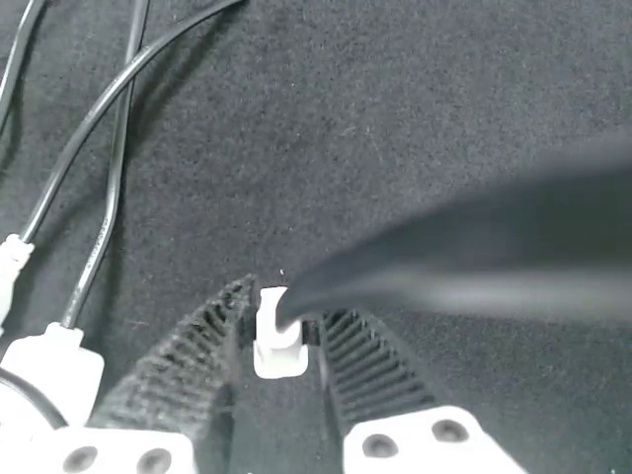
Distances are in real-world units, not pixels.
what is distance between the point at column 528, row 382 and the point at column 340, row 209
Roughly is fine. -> 9 cm
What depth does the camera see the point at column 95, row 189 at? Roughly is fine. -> 17 cm
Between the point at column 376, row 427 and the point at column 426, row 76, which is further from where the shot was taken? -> the point at column 426, row 76
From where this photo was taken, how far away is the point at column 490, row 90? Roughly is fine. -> 17 cm
